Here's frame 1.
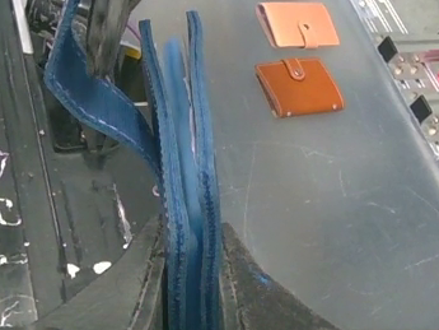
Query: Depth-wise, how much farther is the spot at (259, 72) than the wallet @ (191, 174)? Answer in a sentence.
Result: The spot at (259, 72) is farther from the camera than the wallet @ (191, 174) by 590 millimetres.
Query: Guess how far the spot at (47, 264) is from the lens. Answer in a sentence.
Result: The depth of the spot at (47, 264) is 498 millimetres.
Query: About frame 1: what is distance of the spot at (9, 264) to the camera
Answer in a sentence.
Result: Looking through the camera, the spot at (9, 264) is about 484 millimetres away.
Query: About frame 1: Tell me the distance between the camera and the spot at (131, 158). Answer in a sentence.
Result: From the lens, the spot at (131, 158) is about 584 millimetres away.
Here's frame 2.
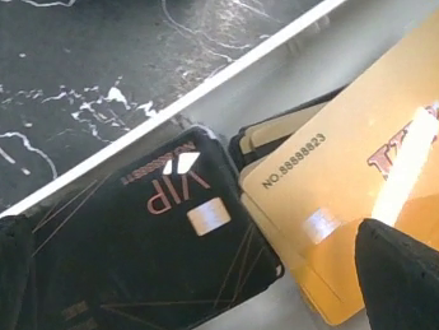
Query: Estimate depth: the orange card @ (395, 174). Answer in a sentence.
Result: The z-distance from the camera to the orange card @ (395, 174) is 178 millimetres.
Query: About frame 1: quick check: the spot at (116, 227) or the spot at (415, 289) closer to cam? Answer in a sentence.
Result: Of the spot at (116, 227) and the spot at (415, 289), the lower depth value goes to the spot at (116, 227).
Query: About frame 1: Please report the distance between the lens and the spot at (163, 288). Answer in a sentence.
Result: The camera depth at the spot at (163, 288) is 111 millimetres.
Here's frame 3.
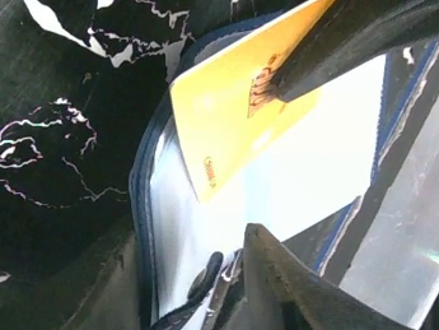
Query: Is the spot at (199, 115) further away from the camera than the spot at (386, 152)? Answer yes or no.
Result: No
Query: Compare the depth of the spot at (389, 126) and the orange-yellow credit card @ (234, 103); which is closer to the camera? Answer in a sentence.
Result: Comparing the spot at (389, 126) with the orange-yellow credit card @ (234, 103), the nearer to the camera is the orange-yellow credit card @ (234, 103).
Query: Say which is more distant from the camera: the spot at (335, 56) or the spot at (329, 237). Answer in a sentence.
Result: Of the spot at (335, 56) and the spot at (329, 237), the one farther from the camera is the spot at (329, 237).
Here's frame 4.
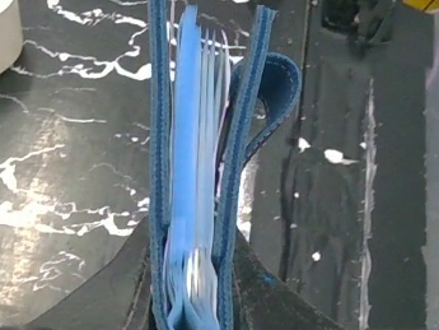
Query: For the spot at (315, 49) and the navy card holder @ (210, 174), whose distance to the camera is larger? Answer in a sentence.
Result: Looking at the spot at (315, 49) and the navy card holder @ (210, 174), the one further back is the spot at (315, 49).
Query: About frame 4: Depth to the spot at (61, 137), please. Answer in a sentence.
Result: From the lens, the spot at (61, 137) is about 430 millimetres away.
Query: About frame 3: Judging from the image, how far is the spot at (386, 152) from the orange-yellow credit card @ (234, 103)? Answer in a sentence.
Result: The distance from the spot at (386, 152) to the orange-yellow credit card @ (234, 103) is 229 millimetres.
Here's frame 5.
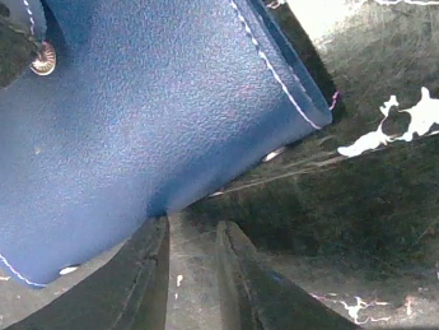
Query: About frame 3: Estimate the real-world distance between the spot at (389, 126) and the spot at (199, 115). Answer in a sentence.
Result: From the spot at (389, 126) to the spot at (199, 115) it is 239 millimetres.
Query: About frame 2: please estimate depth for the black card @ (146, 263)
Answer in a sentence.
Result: The distance between the lens and the black card @ (146, 263) is 171 millimetres.
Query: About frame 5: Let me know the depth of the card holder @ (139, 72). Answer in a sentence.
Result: The distance between the lens and the card holder @ (139, 72) is 128 millimetres.
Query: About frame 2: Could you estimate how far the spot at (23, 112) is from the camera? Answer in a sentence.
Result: The spot at (23, 112) lies at roughly 237 millimetres from the camera.
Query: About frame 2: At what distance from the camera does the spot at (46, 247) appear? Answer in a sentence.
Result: Looking through the camera, the spot at (46, 247) is about 170 millimetres away.
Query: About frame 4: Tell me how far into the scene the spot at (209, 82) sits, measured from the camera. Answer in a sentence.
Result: The image puts the spot at (209, 82) at a depth of 106 millimetres.
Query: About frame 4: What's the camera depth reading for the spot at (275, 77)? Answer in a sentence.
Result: The spot at (275, 77) is at a depth of 149 millimetres.
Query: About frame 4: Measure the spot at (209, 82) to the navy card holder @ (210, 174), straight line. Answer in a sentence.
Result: The estimated distance from the navy card holder @ (210, 174) to the spot at (209, 82) is 20 millimetres.
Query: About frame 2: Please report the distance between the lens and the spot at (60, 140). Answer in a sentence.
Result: The image puts the spot at (60, 140) at a depth of 238 millimetres.
